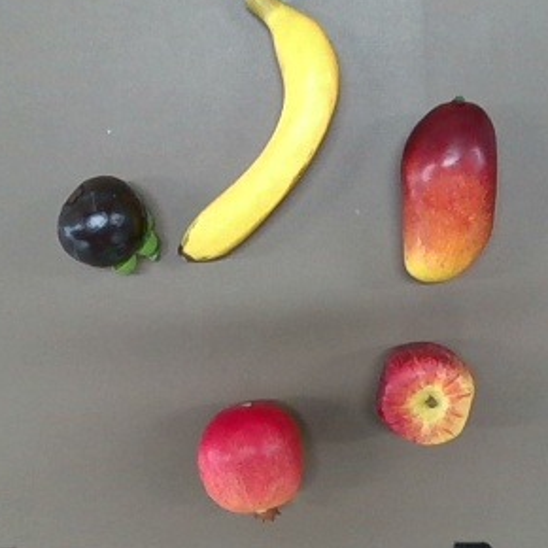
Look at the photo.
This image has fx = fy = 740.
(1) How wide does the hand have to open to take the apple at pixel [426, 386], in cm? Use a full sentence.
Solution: The apple at pixel [426, 386] is approximately 6.2 centimeters in width.
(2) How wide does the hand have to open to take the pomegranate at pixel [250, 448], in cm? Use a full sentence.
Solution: The pomegranate at pixel [250, 448] is approximately 7.2 centimeters in width.
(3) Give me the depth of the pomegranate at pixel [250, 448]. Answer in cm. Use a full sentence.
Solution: The estimated depth of the pomegranate at pixel [250, 448] from the camera is 49.8 centimeters.
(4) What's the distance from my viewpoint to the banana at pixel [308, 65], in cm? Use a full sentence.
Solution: The estimated depth of the banana at pixel [308, 65] from the camera is 48.0 centimeters.
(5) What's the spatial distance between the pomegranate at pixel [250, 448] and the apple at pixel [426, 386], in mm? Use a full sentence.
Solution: The Euclidean distance from the pomegranate at pixel [250, 448] to the apple at pixel [426, 386] measures 126 millimeters.
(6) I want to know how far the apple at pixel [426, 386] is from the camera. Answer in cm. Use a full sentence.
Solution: The z-distance from the camera to the apple at pixel [426, 386] is 48.8 centimeters.
